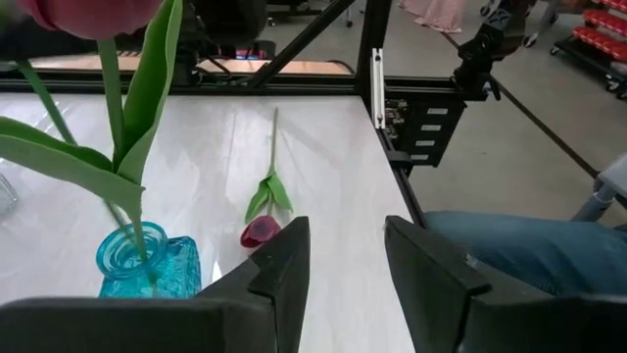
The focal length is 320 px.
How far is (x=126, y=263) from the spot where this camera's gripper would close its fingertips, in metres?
0.188

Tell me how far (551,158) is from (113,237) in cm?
255.0

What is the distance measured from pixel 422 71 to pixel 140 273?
3049 millimetres

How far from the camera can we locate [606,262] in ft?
1.855

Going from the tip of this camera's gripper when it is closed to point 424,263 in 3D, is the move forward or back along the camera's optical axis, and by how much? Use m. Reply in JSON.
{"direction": "back", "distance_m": 0.035}

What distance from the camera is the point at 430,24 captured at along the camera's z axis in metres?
3.736

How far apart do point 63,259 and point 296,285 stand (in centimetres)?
39.3

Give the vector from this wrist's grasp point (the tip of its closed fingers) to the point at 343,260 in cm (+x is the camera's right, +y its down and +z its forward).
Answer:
(2.2, 7.7, 26.8)

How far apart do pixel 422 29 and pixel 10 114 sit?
13.130ft

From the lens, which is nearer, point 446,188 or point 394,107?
point 394,107

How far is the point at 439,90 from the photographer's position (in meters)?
0.696

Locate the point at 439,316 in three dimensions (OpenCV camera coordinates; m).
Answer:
(0.027, 0.030, 0.068)

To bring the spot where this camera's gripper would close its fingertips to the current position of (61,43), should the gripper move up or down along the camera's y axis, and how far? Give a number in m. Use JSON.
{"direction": "up", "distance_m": 0.091}

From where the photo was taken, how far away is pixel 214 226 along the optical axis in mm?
400

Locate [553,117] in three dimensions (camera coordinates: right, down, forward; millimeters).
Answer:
(1915, -505, 2536)

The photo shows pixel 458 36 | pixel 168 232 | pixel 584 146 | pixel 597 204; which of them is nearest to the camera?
pixel 168 232

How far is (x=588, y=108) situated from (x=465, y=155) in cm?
158.5

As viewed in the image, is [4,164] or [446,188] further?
[446,188]

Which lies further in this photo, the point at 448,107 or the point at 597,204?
the point at 597,204

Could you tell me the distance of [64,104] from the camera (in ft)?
1.871

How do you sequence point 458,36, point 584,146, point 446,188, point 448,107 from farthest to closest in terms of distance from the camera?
point 458,36
point 584,146
point 446,188
point 448,107

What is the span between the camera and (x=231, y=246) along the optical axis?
381 mm

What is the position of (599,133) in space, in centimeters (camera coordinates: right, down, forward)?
(216.6, -35.1, 240.1)

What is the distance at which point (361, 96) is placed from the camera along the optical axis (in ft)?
2.193

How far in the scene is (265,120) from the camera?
0.585m

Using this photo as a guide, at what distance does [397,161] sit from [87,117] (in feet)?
1.768

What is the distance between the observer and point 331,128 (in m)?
0.577
